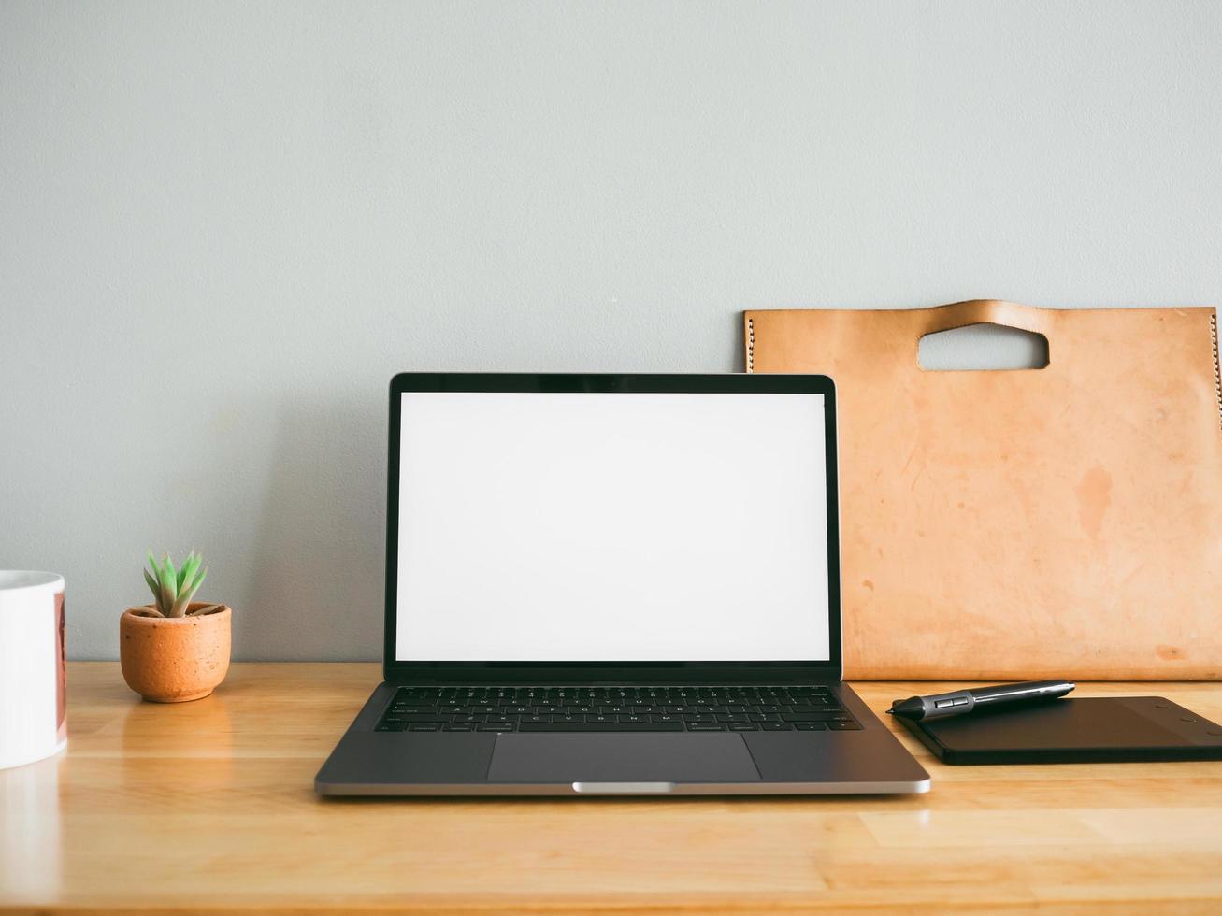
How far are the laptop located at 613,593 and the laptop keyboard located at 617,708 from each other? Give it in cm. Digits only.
8.3
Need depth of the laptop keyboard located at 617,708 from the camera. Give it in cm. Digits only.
68.3
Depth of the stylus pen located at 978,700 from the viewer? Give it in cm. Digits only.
68.7
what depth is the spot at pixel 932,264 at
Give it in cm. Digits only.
81.0
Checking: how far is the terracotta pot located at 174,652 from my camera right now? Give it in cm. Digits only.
70.9
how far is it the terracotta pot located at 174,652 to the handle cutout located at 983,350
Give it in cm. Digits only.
60.4
